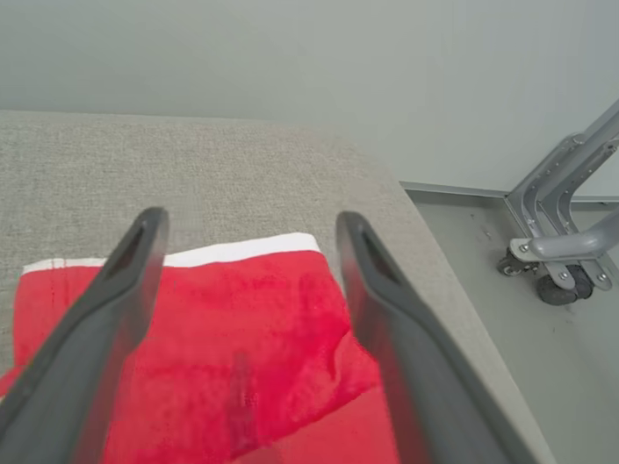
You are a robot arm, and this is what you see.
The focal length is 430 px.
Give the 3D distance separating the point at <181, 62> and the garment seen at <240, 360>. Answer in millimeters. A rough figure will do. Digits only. 458
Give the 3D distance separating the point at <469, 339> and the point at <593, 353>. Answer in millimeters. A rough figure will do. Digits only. 629
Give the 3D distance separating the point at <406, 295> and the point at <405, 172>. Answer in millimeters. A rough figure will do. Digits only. 721
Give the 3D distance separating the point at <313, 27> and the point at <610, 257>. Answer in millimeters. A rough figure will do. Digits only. 687
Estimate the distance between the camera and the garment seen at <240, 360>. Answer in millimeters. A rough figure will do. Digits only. 177
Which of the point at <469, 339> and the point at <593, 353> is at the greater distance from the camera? point at <593, 353>
